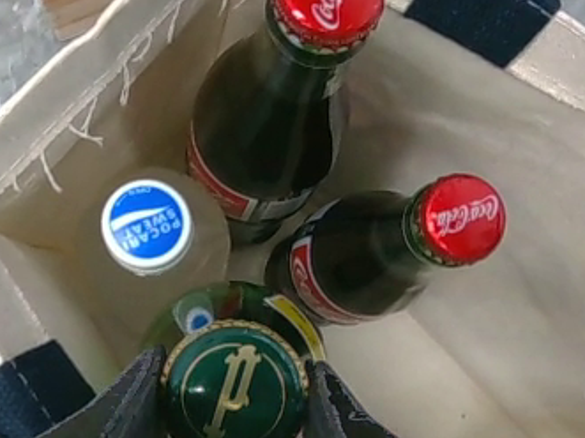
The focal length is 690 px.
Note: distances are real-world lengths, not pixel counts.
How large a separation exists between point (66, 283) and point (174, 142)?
7.4cm

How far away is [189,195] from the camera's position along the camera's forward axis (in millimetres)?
270

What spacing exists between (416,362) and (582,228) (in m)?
0.192

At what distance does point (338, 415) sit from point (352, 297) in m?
0.174

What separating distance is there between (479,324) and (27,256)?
272mm

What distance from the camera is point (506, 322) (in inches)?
15.10

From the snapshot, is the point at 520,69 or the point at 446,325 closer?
the point at 520,69

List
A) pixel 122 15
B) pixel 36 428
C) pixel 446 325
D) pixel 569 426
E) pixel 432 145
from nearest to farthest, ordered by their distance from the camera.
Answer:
1. pixel 36 428
2. pixel 122 15
3. pixel 432 145
4. pixel 569 426
5. pixel 446 325

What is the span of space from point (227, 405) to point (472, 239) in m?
0.121

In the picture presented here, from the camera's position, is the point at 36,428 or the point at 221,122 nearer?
the point at 36,428

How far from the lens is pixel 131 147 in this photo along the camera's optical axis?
0.252 meters

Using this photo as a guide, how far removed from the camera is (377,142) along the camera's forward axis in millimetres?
330

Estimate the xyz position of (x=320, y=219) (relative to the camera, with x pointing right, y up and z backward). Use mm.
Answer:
(12, -1, -303)

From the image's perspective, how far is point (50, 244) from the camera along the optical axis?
0.825ft

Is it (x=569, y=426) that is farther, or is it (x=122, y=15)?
(x=569, y=426)

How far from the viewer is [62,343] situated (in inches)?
8.13

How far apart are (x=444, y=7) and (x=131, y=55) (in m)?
0.095

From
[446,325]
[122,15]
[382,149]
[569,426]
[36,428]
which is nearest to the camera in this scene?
[36,428]

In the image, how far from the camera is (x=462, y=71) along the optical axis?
24.0cm

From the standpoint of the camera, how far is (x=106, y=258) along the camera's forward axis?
249mm

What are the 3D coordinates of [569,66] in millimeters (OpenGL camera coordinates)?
(85, 47, -221)

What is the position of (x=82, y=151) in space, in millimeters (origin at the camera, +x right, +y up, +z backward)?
(-68, 22, -223)

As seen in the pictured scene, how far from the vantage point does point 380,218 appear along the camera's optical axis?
10.01 inches
